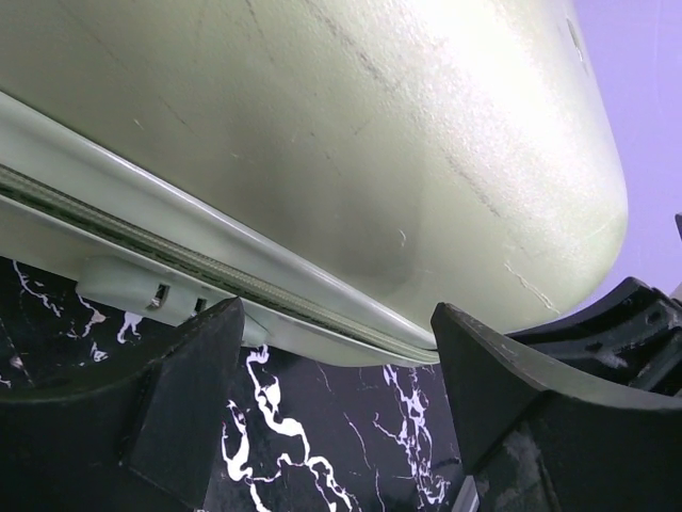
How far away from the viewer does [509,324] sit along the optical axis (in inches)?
6.97

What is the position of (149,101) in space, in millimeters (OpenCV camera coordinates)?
(-43, -35, 92)

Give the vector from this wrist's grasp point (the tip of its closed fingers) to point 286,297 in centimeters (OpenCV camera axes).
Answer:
(-1.9, -0.6, 0.2)

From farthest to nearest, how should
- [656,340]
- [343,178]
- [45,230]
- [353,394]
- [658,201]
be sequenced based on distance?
1. [658,201]
2. [353,394]
3. [656,340]
4. [45,230]
5. [343,178]

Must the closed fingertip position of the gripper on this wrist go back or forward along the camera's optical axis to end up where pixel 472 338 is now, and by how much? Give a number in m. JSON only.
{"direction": "back", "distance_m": 0.039}

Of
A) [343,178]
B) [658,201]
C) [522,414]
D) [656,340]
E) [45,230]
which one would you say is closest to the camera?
[522,414]

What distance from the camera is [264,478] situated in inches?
10.53

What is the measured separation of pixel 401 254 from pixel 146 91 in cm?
8.7

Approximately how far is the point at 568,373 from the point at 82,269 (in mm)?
161

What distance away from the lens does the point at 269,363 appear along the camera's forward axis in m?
0.295

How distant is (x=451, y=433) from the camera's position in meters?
0.455

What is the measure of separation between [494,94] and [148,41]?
8.5 centimetres

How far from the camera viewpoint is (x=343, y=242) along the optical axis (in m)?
0.133

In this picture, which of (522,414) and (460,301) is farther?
(460,301)

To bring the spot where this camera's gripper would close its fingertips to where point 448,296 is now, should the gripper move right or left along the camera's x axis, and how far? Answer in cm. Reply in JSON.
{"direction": "right", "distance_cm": 4.2}

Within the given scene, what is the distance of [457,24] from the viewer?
9.6 cm

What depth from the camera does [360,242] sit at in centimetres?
13.4

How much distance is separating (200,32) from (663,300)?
0.882 ft

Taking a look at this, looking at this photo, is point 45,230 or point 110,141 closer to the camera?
point 110,141

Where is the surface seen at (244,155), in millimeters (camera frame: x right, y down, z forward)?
(-25, -27, 105)

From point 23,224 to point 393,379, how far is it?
333mm

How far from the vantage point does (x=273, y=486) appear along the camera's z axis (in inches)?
10.65

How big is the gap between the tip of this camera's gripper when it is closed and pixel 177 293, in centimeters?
6.2

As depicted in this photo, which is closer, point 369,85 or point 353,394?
point 369,85

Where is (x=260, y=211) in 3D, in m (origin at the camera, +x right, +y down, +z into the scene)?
(-0.024, -0.014, 0.120)

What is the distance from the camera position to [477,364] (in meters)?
0.106
